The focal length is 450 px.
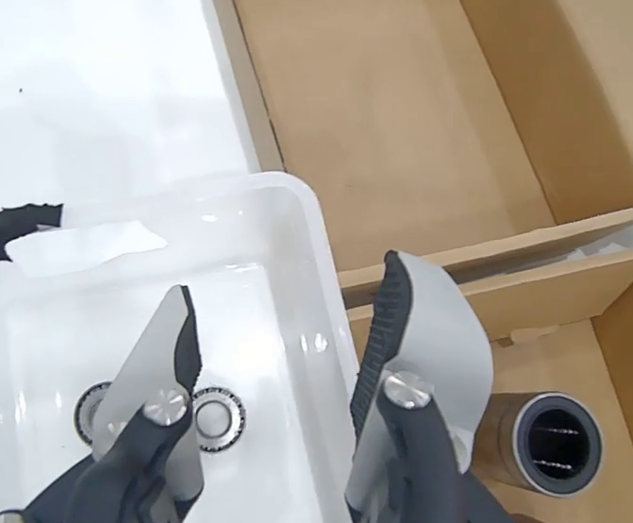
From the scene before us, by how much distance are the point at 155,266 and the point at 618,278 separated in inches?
11.14

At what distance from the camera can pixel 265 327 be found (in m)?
0.287

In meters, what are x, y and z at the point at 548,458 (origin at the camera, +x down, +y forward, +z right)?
(0.105, 0.243, 0.124)

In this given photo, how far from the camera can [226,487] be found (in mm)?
257

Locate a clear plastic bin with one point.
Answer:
(100, 209)

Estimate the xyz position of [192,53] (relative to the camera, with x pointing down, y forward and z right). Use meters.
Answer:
(-0.157, 0.338, -0.094)

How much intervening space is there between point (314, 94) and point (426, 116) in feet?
0.281

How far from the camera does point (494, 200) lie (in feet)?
1.114

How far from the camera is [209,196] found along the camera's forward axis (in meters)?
0.210

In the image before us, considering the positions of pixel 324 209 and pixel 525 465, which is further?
pixel 324 209

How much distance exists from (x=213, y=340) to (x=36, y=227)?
125 mm

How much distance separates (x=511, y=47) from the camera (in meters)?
0.351

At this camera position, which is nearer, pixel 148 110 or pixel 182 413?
pixel 182 413

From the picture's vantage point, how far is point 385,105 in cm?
34.7

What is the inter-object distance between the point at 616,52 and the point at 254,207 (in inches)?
10.26

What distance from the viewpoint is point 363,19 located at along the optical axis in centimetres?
36.5

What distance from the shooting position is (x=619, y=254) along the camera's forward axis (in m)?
0.267
